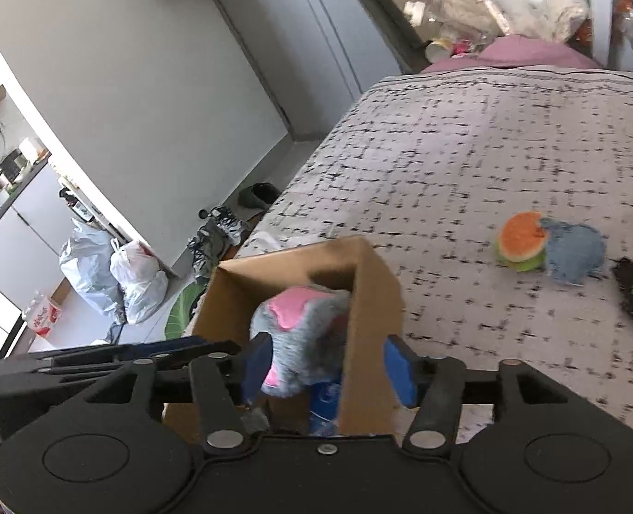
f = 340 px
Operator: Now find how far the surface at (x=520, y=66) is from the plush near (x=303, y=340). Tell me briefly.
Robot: It comes to 64.1 centimeters.
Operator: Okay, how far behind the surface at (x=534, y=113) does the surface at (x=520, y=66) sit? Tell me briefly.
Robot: by 10.6 centimeters
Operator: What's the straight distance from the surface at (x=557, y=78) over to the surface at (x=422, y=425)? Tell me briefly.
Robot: My estimate is 62.0 centimeters.
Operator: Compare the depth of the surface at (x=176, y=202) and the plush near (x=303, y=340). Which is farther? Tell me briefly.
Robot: I think the surface at (x=176, y=202).
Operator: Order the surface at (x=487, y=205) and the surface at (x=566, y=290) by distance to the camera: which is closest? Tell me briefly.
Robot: That's the surface at (x=566, y=290).
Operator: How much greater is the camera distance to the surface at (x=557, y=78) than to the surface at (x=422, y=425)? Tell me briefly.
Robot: The surface at (x=557, y=78) is 35.5 centimeters farther back.
